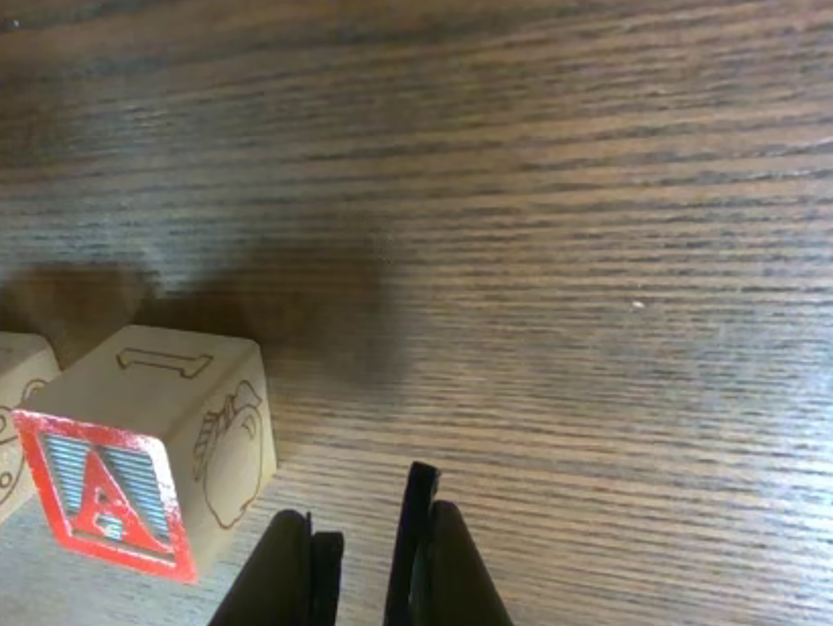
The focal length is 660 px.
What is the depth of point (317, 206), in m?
0.103
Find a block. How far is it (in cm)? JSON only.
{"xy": [147, 427], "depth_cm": 9.8}
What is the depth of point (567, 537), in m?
0.111
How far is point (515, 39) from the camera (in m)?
0.082
